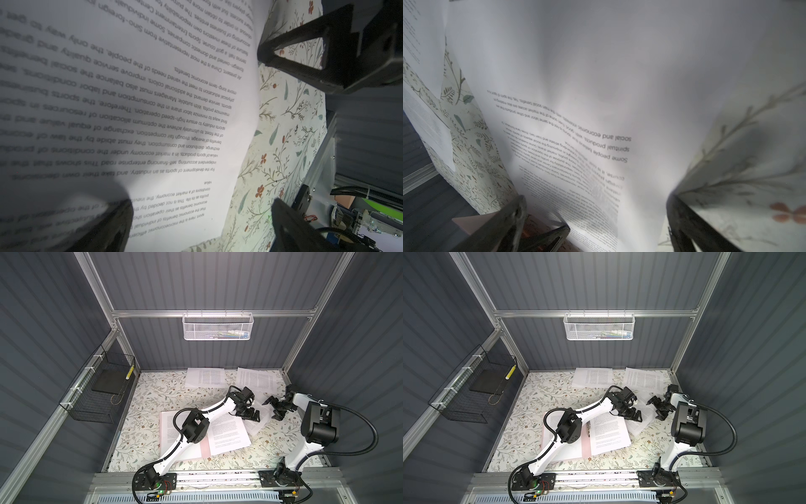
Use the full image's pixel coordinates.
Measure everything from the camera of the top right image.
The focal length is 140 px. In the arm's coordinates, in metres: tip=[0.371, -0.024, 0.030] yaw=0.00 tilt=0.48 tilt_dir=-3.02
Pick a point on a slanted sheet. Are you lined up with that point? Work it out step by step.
Slanted sheet: pixel (599, 87)
Spot straight below the gripper: (609, 177)
Gap right in the image: about -0.008 m
Gap up in the image: about 0.067 m
Image right, in the arm's axes = (cos(yaw), sin(yaw)) = (cos(0.00), sin(0.00)) = (1.000, 0.000)
Image up, in the arm's axes = (-sin(yaw), cos(yaw)) = (0.000, 1.000)
Move = gap right * image right + gap up * image up = -0.008 * (1.000, 0.000) + 0.067 * (0.000, 1.000) = (-0.008, 0.067) m
Goal = tip + move = (0.371, -0.024) + (-0.008, 0.067) = (0.363, 0.043) m
Distance to move = sqrt((-0.008)^2 + 0.067^2) = 0.067 m
Lined up (within 0.02 m)? 0.067 >= 0.02, so no
